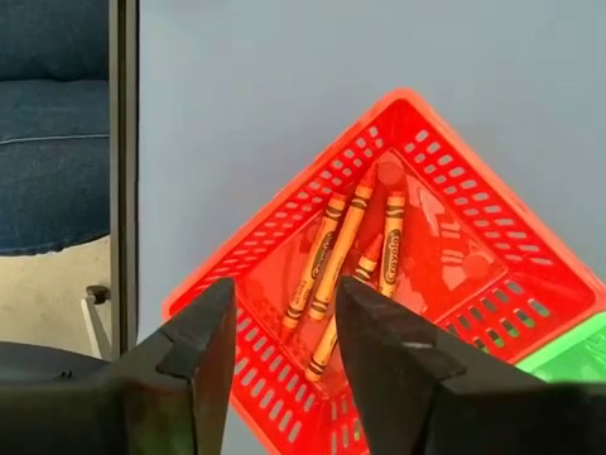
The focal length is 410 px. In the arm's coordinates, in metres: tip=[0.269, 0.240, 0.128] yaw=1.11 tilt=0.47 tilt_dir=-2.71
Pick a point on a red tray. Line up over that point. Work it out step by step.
Red tray: at (537, 259)
Where the gripper would land: (352, 244)
Error right in the picture ≈ 0.078 m
Error up in the picture ≈ 0.001 m
Picture right, in the arm's axes = (cos(yaw), sin(yaw)) = (cos(1.11), sin(1.11)) = (0.445, 0.896)
Picture up, in the arm's axes = (-sin(yaw), cos(yaw)) = (-0.896, 0.445)
Move = error right · picture right + error up · picture up = 0.078 · (0.445, 0.896) + 0.001 · (-0.896, 0.445) = (0.034, 0.070) m
New position = tip + move = (0.269, 0.240) + (0.034, 0.070) = (0.303, 0.310) m
Length of the move = √(0.034² + 0.070²) = 0.078 m
Lined up to begin with (within 0.02 m)? 0.078 ≥ 0.02, so no
